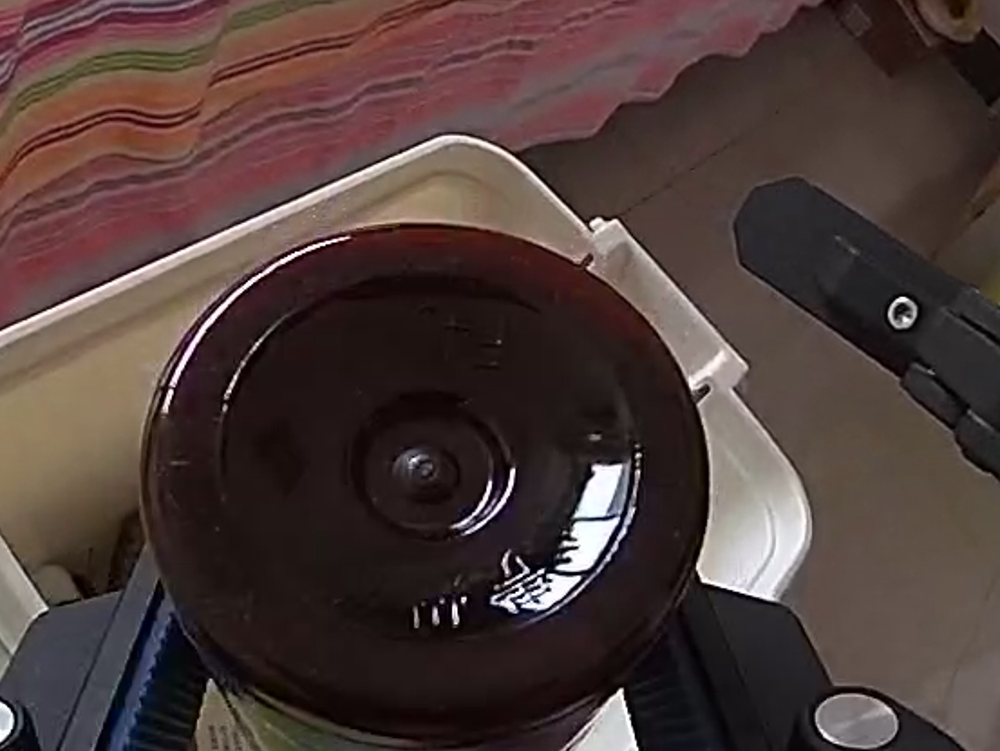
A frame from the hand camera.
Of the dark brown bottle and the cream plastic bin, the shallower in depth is the dark brown bottle.
